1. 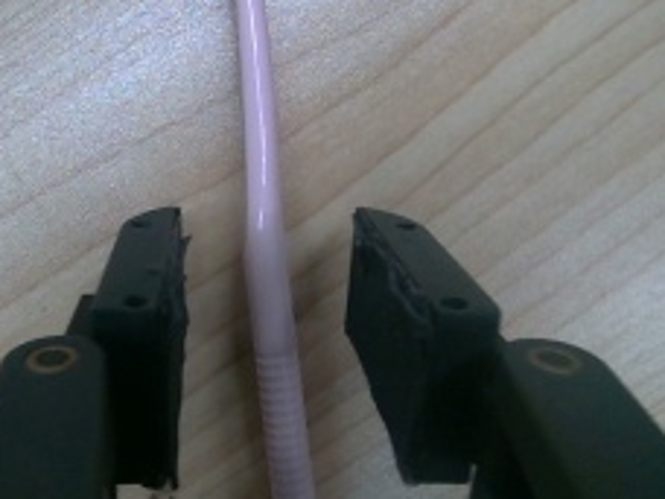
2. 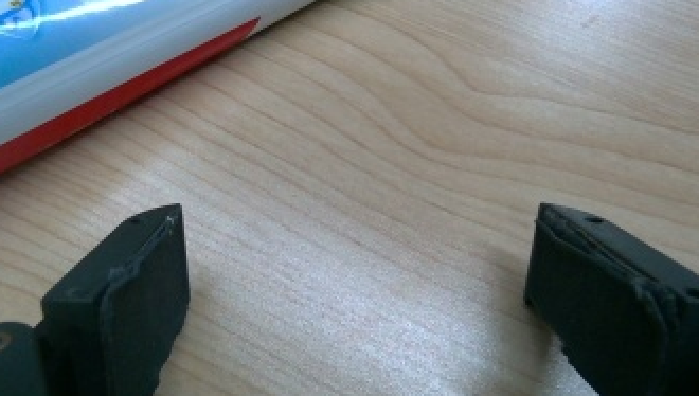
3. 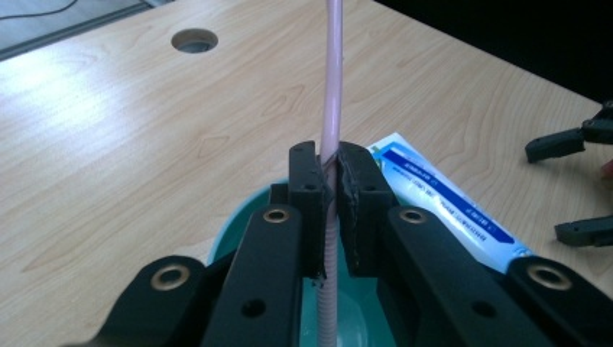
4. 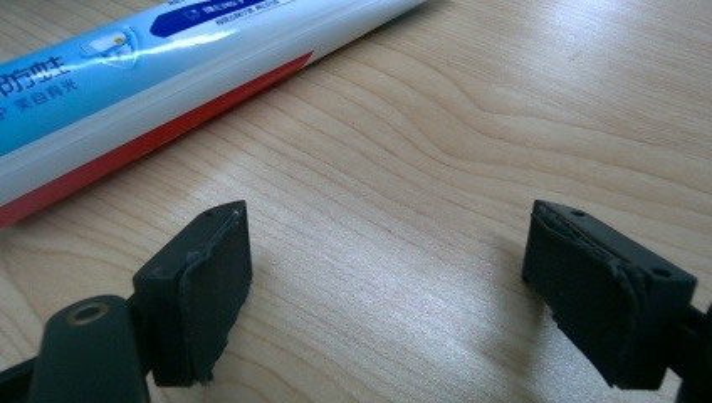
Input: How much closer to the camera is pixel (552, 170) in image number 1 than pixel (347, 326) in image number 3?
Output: 5.6 centimetres
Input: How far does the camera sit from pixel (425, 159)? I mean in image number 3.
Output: 25.0 centimetres
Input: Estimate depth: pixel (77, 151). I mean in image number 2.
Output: 12.0 centimetres
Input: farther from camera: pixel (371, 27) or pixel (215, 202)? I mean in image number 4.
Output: pixel (371, 27)
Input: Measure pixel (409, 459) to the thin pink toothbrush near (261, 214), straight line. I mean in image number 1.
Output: 5.0 centimetres
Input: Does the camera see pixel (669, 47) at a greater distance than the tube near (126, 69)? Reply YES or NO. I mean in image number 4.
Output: YES
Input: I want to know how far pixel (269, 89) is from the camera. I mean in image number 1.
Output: 11.0 centimetres
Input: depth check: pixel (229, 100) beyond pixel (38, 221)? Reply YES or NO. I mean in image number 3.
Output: YES
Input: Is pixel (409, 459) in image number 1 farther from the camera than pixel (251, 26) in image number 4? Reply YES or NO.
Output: NO
